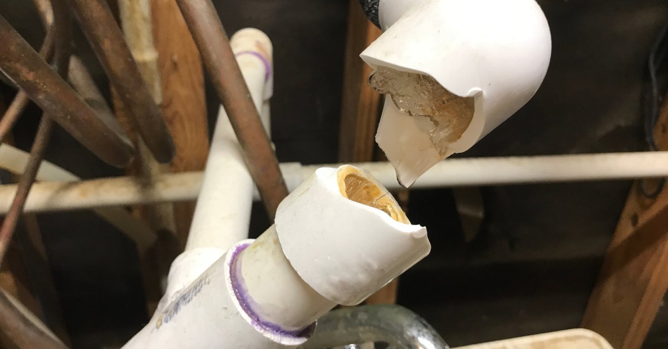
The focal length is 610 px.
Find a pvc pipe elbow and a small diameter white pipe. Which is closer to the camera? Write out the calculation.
Pvc pipe elbow: at (347, 235), depth ≈ 15.4 cm
Small diameter white pipe: at (227, 156), depth ≈ 31.2 cm
Compare the depths: 15.4 < 31.2
Closer: pvc pipe elbow
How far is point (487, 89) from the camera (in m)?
0.179
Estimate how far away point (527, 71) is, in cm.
18.7
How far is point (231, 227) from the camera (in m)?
0.273
